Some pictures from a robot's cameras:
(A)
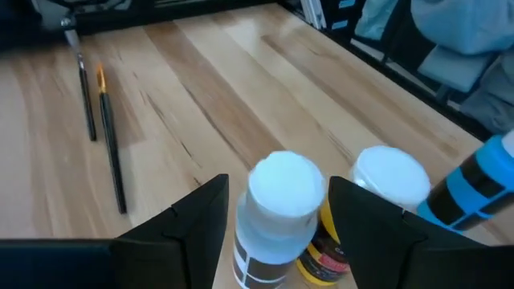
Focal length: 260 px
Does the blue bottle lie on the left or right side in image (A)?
right
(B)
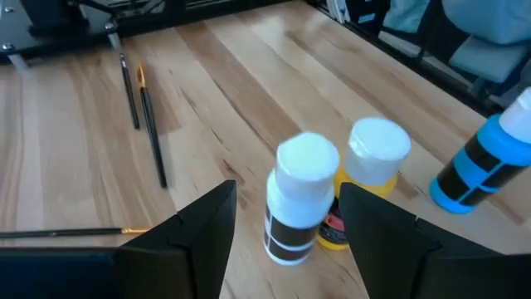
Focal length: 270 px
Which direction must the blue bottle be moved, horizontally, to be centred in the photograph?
left
